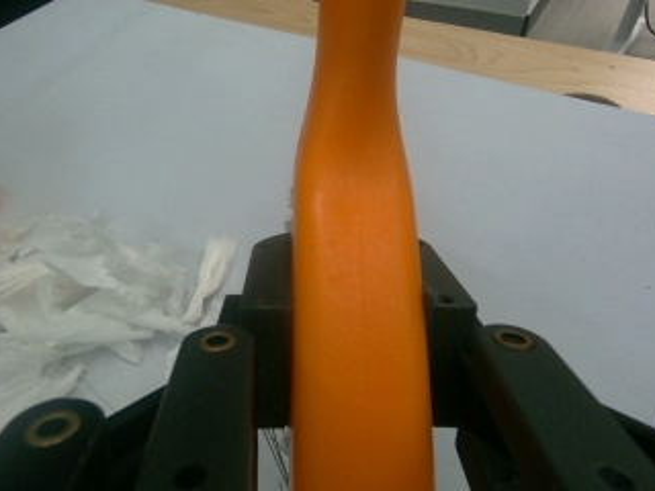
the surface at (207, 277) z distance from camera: 22 cm.
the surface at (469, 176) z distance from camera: 26 cm.
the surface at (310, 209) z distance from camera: 9 cm.
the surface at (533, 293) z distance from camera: 21 cm.
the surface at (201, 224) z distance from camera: 25 cm.
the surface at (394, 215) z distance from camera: 9 cm.
